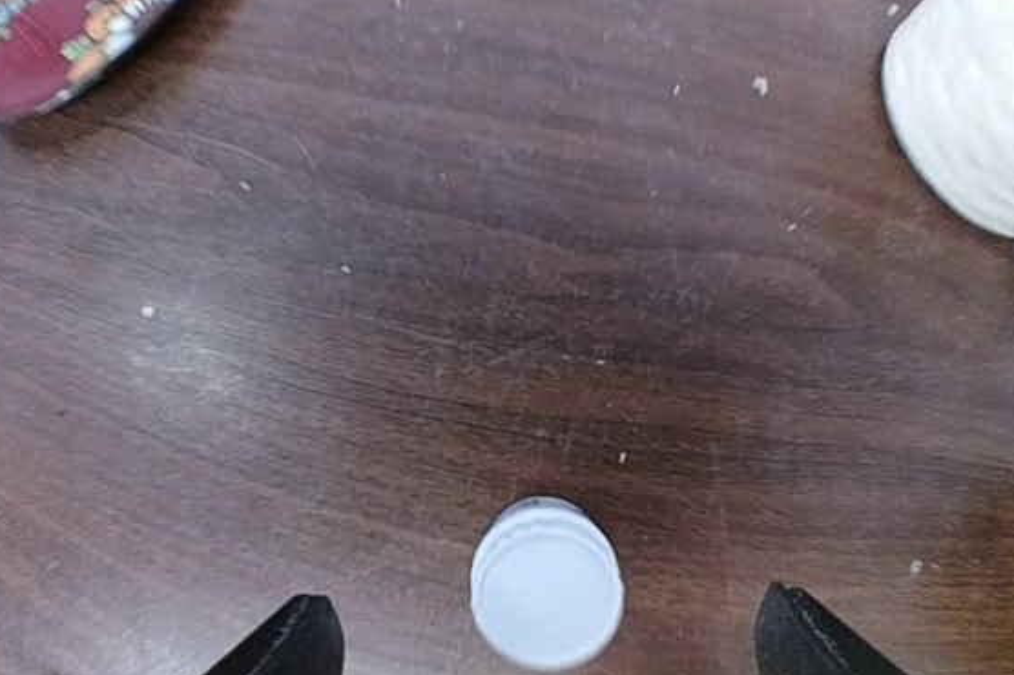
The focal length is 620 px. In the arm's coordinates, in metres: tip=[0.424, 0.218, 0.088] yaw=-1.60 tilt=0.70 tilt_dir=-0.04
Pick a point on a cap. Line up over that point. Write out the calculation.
Cap: at (544, 577)
Going straight down, the gripper lands at: (548, 612)
Offset right in the image ≈ -0.001 m
Offset up in the image ≈ 0.007 m
Image right, in the arm's axes = (cos(yaw), sin(yaw)) = (cos(-1.60), sin(-1.60)) = (-0.029, -1.000)
Image up, in the arm's axes = (-sin(yaw), cos(yaw)) = (1.000, -0.029)
Move = offset right * image right + offset up * image up = -0.001 * (-0.029, -1.000) + 0.007 * (1.000, -0.029) = (0.007, 0.001) m
Target = tip + move = (0.424, 0.218) + (0.007, 0.001) = (0.431, 0.219) m
Distance to move = sqrt(0.007^2 + 0.001^2) = 0.007 m
Already lined up (within 0.02 m)? 0.007 < 0.02, so yes
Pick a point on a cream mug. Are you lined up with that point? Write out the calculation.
Cream mug: at (998, 68)
Going straight down, the gripper lands at: (548, 612)
Offset right in the image ≈ 0.137 m
Offset up in the image ≈ 0.131 m
Image right, in the arm's axes = (cos(yaw), sin(yaw)) = (cos(-1.60), sin(-1.60)) = (-0.029, -1.000)
Image up, in the arm's axes = (-sin(yaw), cos(yaw)) = (1.000, -0.029)
Move = offset right * image right + offset up * image up = 0.137 * (-0.029, -1.000) + 0.131 * (1.000, -0.029) = (0.127, -0.141) m
Target = tip + move = (0.424, 0.218) + (0.127, -0.141) = (0.551, 0.077) m
Distance to move = sqrt(0.127^2 + (-0.141)^2) = 0.190 m
Lined up (within 0.02 m)? 0.190 >= 0.02, so no
